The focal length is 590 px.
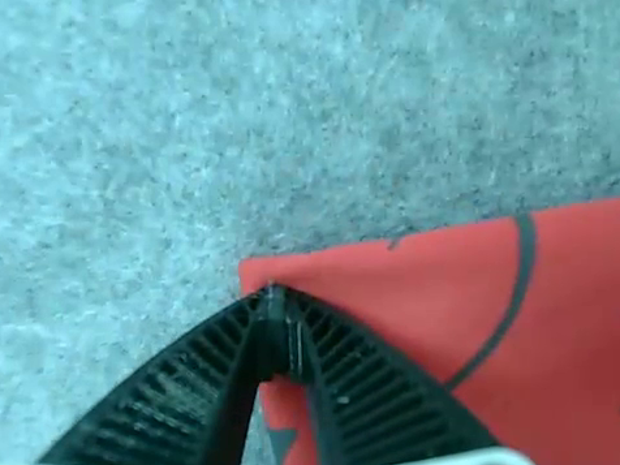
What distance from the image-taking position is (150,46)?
124mm

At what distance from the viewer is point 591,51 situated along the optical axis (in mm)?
120

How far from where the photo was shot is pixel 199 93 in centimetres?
12.6

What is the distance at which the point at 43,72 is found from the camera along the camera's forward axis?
0.125 m

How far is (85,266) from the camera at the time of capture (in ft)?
0.440

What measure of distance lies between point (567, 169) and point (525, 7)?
0.035 metres

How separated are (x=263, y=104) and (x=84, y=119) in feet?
0.128

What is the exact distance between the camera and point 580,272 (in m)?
0.117

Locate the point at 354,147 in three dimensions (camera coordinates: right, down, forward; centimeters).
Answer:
(1.0, -1.8, 12.7)

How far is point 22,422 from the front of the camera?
0.459 ft

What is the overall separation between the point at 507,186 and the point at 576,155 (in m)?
0.016

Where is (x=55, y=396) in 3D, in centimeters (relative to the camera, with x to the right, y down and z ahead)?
(-5.9, 3.8, 13.9)

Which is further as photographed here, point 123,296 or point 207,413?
point 123,296

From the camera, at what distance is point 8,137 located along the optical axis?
12.8 cm

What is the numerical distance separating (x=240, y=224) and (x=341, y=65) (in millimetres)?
41

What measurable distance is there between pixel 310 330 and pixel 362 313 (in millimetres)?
17

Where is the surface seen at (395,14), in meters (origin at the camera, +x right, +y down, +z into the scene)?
(0.018, -0.045, 0.120)

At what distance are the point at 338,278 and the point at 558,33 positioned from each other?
68mm

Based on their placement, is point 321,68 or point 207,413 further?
point 321,68

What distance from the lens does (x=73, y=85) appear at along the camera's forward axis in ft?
0.411
